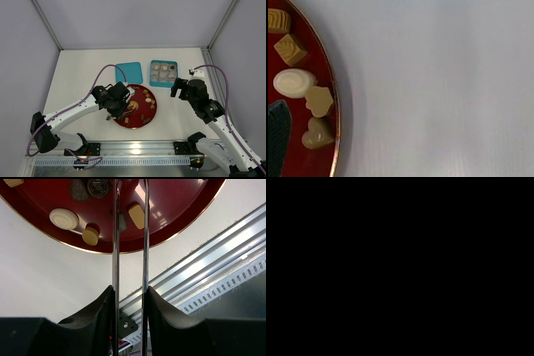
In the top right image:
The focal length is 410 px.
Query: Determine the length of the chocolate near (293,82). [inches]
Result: 1.5 inches.
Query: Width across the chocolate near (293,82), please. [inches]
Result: 1.0 inches.
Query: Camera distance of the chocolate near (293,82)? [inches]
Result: 14.3 inches.
